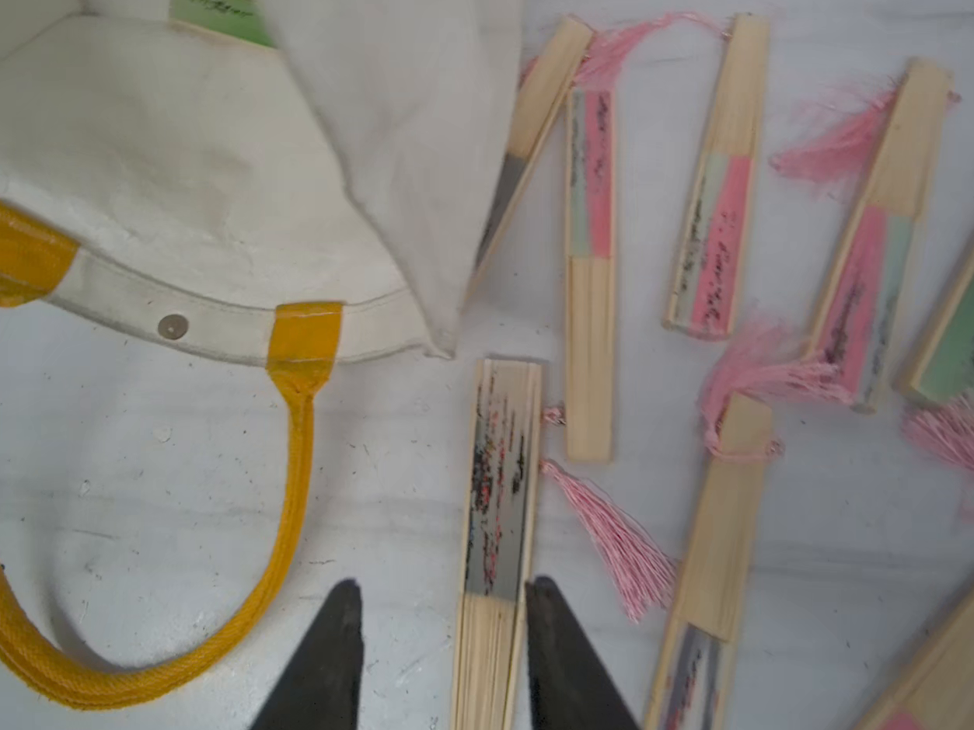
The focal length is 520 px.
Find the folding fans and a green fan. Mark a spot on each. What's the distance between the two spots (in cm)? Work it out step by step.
Folding fans: at (497, 488), depth ≈ 25.8 cm
Green fan: at (214, 9), depth ≈ 32.1 cm
Gap across the image ≈ 30.5 cm
Depth gap = 32.1 - 25.8 = 6.3 cm
Total distance = √(gap across the image² + depth gap²) = √(30.5² + 6.3²) = 31.1 cm
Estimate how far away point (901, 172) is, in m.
0.293
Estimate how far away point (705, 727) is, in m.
0.223
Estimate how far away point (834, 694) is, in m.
0.223
